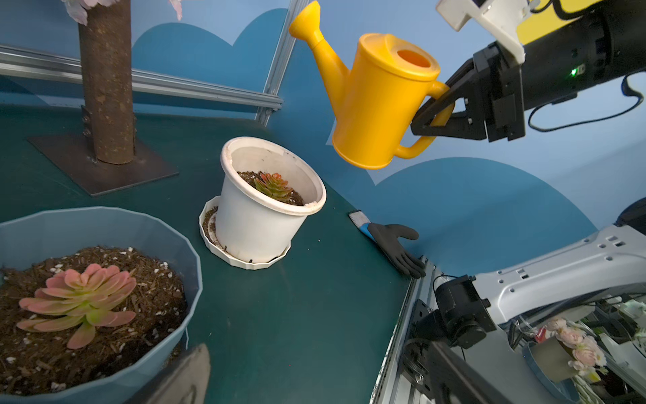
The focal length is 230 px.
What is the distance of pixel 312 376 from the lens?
1.012 feet

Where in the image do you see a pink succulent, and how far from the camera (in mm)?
[80, 294], 164 mm

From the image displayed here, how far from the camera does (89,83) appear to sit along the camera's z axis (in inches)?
11.75

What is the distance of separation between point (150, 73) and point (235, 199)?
378mm

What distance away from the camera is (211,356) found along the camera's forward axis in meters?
0.267

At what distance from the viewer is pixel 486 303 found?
1.120ft

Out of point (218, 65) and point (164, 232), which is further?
point (218, 65)

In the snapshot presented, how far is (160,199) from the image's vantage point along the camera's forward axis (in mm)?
374

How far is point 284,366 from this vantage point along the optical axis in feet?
0.982

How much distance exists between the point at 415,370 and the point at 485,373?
0.761ft

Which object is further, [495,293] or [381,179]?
[381,179]

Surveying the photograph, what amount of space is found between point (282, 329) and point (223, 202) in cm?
19.4

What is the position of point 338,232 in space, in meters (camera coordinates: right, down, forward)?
(0.049, 0.031, 0.568)

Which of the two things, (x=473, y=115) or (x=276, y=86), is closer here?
(x=473, y=115)

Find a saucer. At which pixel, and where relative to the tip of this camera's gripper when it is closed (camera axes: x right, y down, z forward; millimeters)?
(252,266), offset (-107, 19, 267)

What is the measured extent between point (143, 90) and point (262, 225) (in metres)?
0.394

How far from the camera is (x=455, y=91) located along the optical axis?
0.236 m

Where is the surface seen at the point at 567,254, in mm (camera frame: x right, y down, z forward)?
(342, 43, 311)

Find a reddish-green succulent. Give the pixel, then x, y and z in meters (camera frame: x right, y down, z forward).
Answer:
(273, 183), at (-0.071, -0.052, 0.348)

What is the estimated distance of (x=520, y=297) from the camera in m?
0.328
